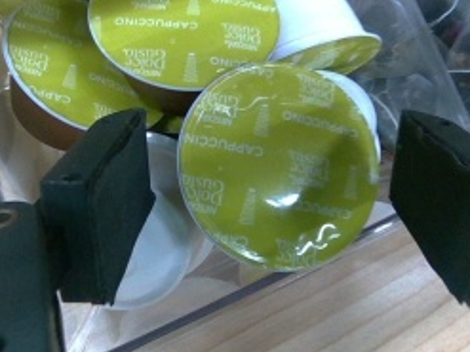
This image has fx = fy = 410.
[request] How wide is the green coffee pod seen at <274, 166>, for grasping purposes?
[reply] About 0.053 m, judging by the image.
[request] How far does the green coffee pod seen at <274, 166> lie from the point of view of this shot?
[reply] Around 0.102 m.
